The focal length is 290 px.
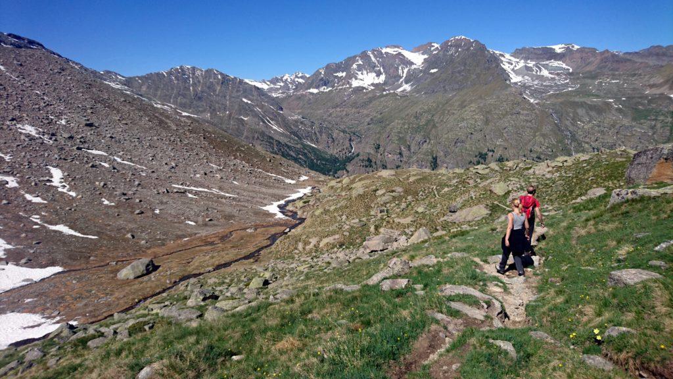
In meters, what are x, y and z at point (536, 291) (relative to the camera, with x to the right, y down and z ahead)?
(9.22, 4.68, 13.41)

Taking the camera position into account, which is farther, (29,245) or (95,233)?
(95,233)

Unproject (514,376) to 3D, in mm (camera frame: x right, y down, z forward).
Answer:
(4812, 5025, 7848)

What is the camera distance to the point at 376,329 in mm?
10781

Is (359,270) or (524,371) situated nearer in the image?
(524,371)

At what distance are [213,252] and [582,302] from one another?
222 ft

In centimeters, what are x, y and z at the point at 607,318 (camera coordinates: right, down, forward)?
(825, 391, 886)

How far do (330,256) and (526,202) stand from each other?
973 inches

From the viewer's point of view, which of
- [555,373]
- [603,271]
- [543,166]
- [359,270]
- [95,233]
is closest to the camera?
[555,373]

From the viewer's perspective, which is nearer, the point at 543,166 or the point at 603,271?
the point at 603,271

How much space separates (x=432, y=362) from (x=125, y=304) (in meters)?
50.5

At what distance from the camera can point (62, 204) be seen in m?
78.9

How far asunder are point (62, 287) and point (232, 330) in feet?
181

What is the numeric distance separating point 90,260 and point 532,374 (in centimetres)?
7954

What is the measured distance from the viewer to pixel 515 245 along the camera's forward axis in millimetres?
15344

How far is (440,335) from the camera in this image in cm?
1023

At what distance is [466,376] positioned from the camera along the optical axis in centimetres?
791

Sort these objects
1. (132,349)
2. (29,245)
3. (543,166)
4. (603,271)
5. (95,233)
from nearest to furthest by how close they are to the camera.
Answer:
(603,271)
(132,349)
(543,166)
(29,245)
(95,233)

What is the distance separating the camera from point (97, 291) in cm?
4844

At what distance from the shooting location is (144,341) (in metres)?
16.3

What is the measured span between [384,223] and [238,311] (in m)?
28.5

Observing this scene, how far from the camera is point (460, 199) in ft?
131

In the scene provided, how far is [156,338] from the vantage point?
616 inches
